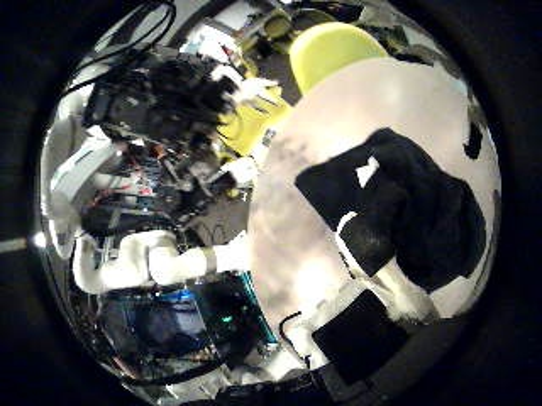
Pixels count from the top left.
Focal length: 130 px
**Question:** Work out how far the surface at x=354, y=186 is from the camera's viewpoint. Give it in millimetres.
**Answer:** The depth is 191 mm.

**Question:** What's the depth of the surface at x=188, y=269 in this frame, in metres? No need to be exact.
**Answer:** About 0.30 m from the camera.

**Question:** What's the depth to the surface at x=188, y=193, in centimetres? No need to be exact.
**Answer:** It's about 13 cm away.

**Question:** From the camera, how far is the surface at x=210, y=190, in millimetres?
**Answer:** That's 142 mm.

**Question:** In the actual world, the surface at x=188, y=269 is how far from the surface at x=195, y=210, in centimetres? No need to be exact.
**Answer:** My estimate is 29 cm.

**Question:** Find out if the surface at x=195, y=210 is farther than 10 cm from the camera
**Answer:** yes

